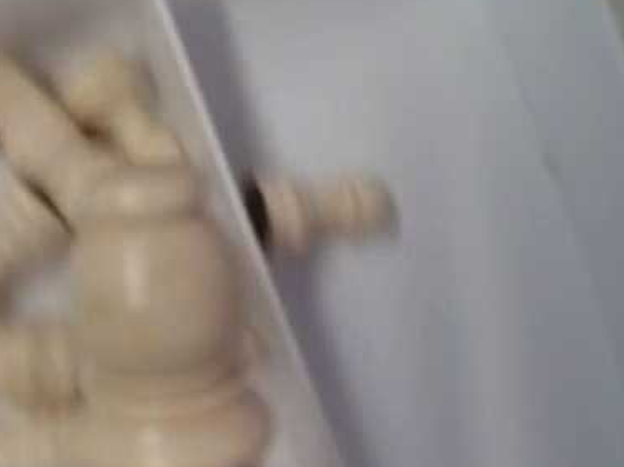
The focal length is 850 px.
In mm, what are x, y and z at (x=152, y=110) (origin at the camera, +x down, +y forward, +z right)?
(-25, 166, -31)

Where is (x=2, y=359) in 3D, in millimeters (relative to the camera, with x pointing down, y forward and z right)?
(22, 145, -55)

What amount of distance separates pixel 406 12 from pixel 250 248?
0.07 m

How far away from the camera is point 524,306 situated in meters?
0.19

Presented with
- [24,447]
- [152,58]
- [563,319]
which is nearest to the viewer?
[24,447]

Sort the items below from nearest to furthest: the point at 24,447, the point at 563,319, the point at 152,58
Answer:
the point at 24,447 < the point at 152,58 < the point at 563,319

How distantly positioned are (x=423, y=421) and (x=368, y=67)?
0.253ft

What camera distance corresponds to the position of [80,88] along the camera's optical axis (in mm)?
157

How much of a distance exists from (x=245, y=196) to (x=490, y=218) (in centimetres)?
5.6

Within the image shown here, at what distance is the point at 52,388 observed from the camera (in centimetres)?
14.8

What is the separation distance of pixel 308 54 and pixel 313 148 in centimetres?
2.1

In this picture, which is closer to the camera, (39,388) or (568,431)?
(39,388)

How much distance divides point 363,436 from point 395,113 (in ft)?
0.23

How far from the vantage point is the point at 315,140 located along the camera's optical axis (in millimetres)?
180

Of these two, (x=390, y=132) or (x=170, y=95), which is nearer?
(x=170, y=95)

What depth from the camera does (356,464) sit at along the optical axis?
6.80 inches

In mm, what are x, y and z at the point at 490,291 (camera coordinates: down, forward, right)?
(13, 185, 39)

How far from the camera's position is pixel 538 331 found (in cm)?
18.6

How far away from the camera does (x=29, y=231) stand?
152 millimetres

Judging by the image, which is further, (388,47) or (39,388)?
(388,47)

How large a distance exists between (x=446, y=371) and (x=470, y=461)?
20 millimetres

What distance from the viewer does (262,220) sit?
0.543 feet

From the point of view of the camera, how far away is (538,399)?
184 mm
